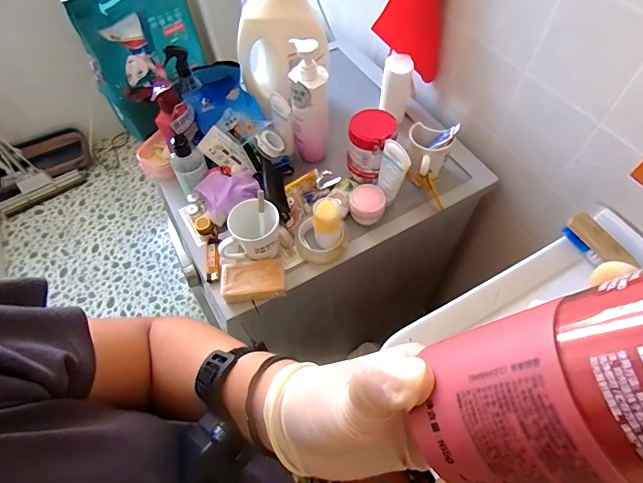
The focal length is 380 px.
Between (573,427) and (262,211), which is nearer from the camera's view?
(573,427)

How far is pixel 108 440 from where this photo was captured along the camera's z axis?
0.213 m

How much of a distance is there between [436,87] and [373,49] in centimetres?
23.3

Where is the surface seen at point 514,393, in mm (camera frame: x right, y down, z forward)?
(55, 43, 108)

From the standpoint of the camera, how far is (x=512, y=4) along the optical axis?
635 mm

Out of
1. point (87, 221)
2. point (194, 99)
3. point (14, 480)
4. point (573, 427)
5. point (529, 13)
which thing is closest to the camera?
point (573, 427)

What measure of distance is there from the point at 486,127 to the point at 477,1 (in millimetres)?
227

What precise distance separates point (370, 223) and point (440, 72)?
1.328ft

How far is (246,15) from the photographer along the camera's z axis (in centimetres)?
68.1

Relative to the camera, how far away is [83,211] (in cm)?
169.6

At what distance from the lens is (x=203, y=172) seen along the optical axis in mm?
682

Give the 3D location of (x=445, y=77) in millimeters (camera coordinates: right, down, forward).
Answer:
(272, -359, 838)

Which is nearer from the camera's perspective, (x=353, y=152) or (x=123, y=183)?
(x=353, y=152)

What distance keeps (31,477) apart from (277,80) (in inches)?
31.00

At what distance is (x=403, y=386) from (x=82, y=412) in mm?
195

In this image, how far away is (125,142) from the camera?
187.7cm

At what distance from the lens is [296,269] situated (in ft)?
2.206

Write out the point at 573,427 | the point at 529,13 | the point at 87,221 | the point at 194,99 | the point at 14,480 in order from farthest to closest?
1. the point at 87,221
2. the point at 194,99
3. the point at 529,13
4. the point at 14,480
5. the point at 573,427

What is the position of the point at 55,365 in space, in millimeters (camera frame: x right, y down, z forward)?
(-149, 70, 214)

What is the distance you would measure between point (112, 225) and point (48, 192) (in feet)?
1.098

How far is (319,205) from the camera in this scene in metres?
0.638

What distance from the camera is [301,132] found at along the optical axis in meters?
0.729

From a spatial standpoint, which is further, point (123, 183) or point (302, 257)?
point (123, 183)
